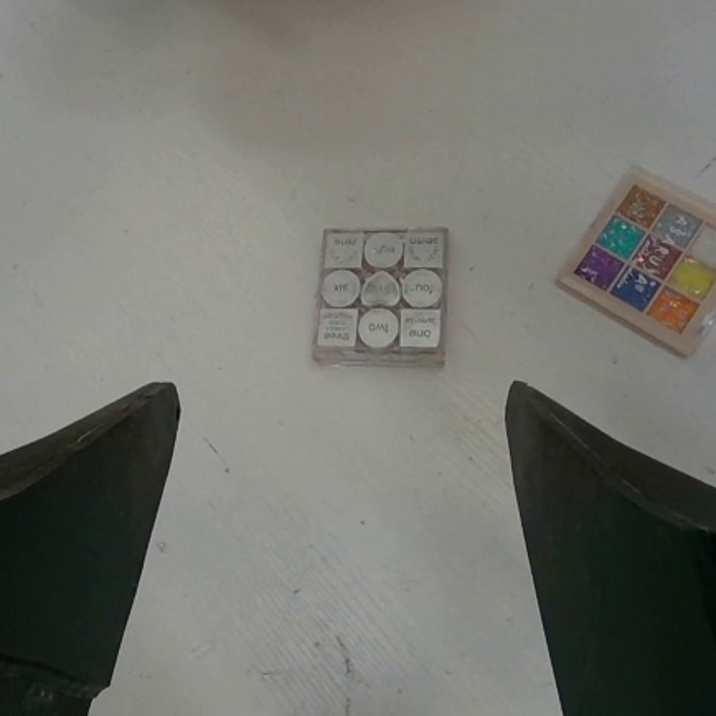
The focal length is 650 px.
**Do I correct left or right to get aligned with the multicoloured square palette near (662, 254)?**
Hmm, right.

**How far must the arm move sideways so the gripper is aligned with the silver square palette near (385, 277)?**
Estimate: 1.4 cm right.

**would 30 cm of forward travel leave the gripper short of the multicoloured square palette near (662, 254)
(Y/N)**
N.

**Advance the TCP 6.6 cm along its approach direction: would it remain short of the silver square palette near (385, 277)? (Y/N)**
Y.

